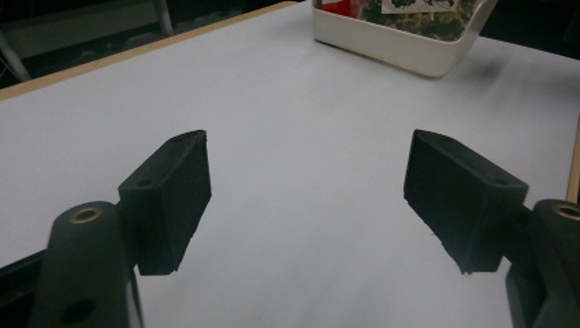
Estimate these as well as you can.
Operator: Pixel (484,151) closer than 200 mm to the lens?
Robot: No.
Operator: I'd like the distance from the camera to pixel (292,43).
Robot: 47.1 cm.
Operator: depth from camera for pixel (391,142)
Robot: 29.2 cm.
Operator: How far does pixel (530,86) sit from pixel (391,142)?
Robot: 25.6 cm.
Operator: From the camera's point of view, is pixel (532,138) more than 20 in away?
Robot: No.
